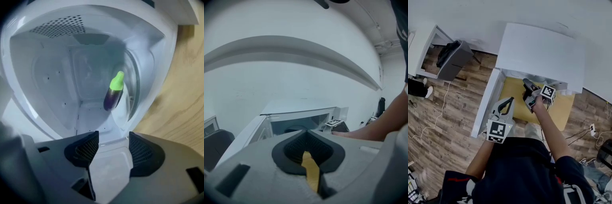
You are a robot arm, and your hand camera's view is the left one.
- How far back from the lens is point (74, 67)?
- 24.2 cm
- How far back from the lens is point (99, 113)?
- 31.1 cm
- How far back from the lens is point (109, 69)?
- 25.7 cm
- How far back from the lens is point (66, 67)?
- 21.3 cm
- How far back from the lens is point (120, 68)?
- 16.4 cm
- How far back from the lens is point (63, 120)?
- 18.1 cm
